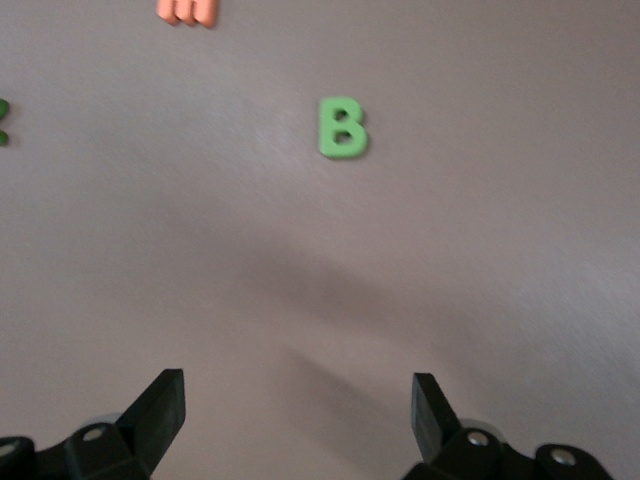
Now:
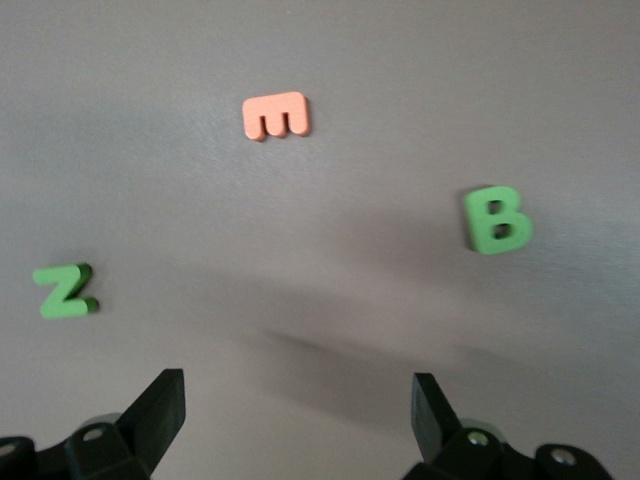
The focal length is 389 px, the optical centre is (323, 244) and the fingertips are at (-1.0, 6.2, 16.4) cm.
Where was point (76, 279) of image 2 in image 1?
out of view
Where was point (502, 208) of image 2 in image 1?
[346, 118]
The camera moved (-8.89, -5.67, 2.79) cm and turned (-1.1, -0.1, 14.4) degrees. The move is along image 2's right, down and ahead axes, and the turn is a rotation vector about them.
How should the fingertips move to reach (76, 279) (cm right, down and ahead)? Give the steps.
Same point in image 1: out of view, so can't triangulate
Depth by eye ~ 22.1 cm
Right of the camera ~ -14.2 cm
Down from the camera ~ 2.1 cm
Offset = (right, down, depth) - fingertips = (-14.2, 2.1, 22.1) - (-1.0, 6.2, 16.4) = (-13.2, -4.1, 5.7) cm
Is that point where the fingertips would close? no
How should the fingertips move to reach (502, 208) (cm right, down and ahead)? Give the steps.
Same point in image 1: (346, 118)
Lens distortion: small
With the camera's turn undone = (346, 118) rotated by (1.1, 0.1, -14.4) degrees = (314, 108)
Shift in x = 314 - 502 = -188 px
Pixels from centre = 314 - 323 = -9 px
Depth = (focal length * move right - pixels from centre * move ahead) / shift = (389 * (-8.89) - (-9) * 2.79) / (-188) = (-3458.21 - (-25.11)) / (-188) = -3433.1 / (-188) = 18.3 cm
Right of the camera = (x - centre x) * depth / focal length = (502 - 323) * 18.3 / 389 = 8.4 cm
Down from the camera = (y - centre y) * depth / focal length = (208 - 244) * 18.3 / 389 = -1.7 cm
Offset = (right, down, depth) - fingertips = (8.4, -1.7, 18.3) - (-1.0, 6.2, 16.4) = (9.4, -7.9, 1.9) cm
Is that point where the fingertips would close? no
